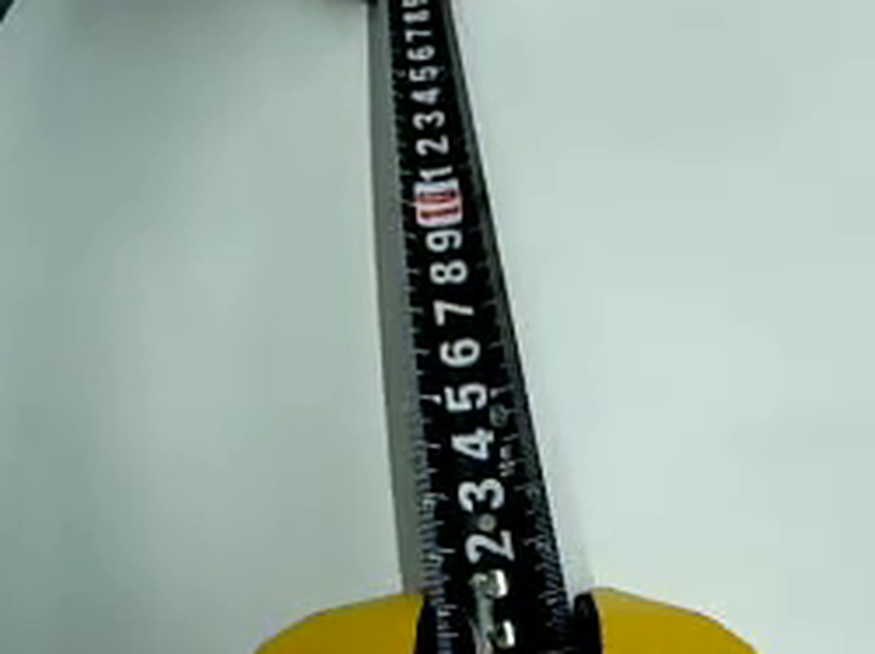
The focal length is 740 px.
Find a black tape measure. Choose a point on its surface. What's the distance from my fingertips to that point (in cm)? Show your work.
Where the fingertips would meet: at (531, 568), depth ~ 12.5 cm
Black tape measure: at (495, 592), depth ~ 11.5 cm
Ahead = object depth - fingertip depth = 11.5 - 12.5 = -1.0 cm
Right of the fingertips ~ -0.6 cm
Down from the fingertips ~ -0.1 cm
Total distance = sqrt(ahead**2 + right**2 + down**2) = sqrt((-1.0)**2 + (-0.6)**2 + (-0.1)**2) = 1.2 cm
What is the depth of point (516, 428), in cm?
13.9
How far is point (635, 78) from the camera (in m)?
0.216
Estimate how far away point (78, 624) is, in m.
0.117
